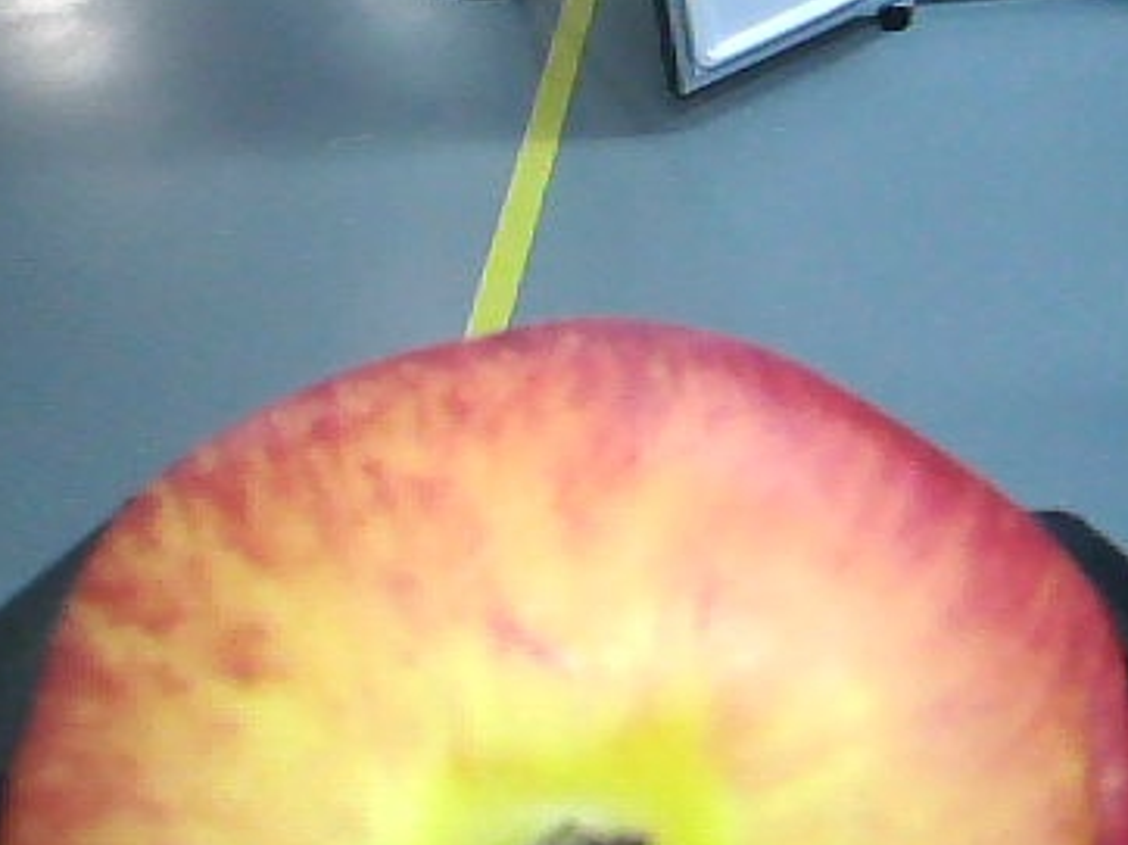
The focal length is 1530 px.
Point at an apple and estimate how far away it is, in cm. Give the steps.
Location: (565, 671)
Opposite edges: (45, 675), (1123, 675)
Apparent span = 1123 - 45 = 1078 px
True span ≈ 6.2 cm
Depth = focal length · true span / apparent span = 1530 · 6.2 / 1078 = 8.8 cm
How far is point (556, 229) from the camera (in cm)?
204.5
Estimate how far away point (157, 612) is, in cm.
8.8
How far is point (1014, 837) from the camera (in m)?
0.082
